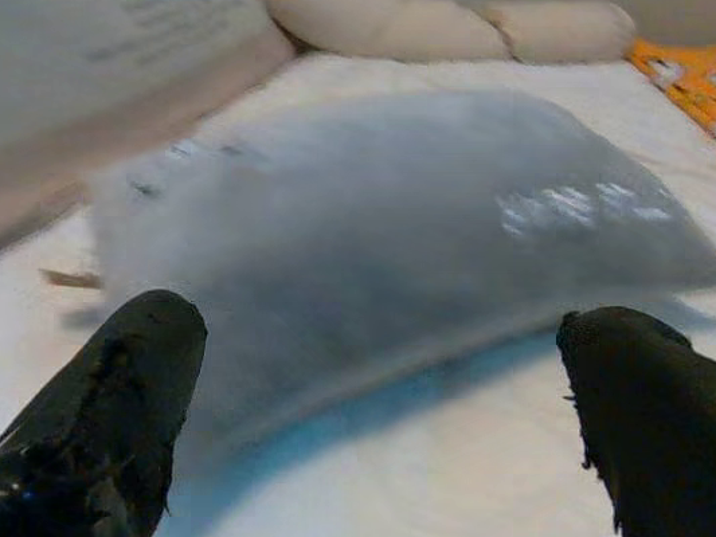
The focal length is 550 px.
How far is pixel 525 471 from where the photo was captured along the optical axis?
0.31 meters

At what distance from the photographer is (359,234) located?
28.1 centimetres

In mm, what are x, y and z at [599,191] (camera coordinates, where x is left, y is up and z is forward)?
(-150, 48, 344)

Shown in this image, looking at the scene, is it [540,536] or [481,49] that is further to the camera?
[481,49]

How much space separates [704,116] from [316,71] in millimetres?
628

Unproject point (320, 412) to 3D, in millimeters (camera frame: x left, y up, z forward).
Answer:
(24, -91, 340)

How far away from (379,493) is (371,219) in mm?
150

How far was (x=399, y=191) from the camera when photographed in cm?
29.9

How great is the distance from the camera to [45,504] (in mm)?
55

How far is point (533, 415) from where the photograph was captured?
1.121 ft

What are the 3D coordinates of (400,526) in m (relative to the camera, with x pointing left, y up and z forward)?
(-0.022, -0.136, 0.285)

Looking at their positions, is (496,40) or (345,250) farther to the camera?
(496,40)

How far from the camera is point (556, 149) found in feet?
1.15

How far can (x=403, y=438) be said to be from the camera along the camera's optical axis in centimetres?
32.8

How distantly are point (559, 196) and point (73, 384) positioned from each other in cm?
31.2

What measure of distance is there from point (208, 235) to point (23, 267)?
294 mm

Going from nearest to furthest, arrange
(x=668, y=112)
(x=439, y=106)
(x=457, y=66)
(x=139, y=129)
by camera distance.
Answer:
(x=439, y=106) < (x=139, y=129) < (x=668, y=112) < (x=457, y=66)

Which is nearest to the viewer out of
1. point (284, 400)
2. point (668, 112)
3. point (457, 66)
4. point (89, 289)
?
point (284, 400)

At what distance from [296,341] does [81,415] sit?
0.21 m

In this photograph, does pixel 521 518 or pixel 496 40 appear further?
pixel 496 40

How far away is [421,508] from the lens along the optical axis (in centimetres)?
29.3

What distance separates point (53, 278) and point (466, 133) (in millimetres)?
295

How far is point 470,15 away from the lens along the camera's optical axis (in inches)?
43.03
